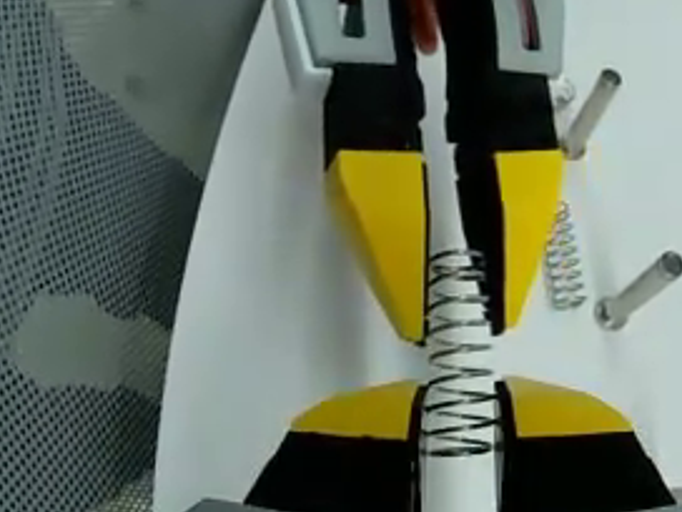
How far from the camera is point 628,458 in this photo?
0.236 ft

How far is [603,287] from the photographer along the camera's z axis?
230 mm

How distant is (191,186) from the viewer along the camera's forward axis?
28.1 centimetres

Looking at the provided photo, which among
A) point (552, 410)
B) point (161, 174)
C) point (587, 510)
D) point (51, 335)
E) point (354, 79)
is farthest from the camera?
point (161, 174)

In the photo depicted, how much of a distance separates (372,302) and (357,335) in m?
0.016

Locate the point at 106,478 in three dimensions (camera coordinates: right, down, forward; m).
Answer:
(-0.109, 0.104, 0.212)

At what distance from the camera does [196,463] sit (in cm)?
19.8

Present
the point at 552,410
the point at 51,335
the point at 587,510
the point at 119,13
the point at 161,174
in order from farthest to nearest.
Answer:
the point at 161,174, the point at 119,13, the point at 51,335, the point at 552,410, the point at 587,510

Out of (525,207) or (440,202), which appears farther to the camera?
(440,202)

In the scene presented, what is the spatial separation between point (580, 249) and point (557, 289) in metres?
0.027

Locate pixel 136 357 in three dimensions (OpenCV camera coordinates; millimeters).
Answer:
(-100, 52, 243)

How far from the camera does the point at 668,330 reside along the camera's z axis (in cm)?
21.9

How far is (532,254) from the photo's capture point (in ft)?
0.421

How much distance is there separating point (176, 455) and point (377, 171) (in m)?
0.148

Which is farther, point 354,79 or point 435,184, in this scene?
point 435,184

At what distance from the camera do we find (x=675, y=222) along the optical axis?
245mm

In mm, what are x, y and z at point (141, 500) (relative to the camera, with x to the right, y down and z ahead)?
(-98, 118, 222)

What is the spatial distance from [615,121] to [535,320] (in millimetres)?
140

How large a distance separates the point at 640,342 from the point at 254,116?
224 millimetres

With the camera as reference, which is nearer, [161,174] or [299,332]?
[299,332]

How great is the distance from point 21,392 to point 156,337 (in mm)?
81

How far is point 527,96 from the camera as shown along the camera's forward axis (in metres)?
0.130

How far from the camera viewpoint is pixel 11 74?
0.180 meters
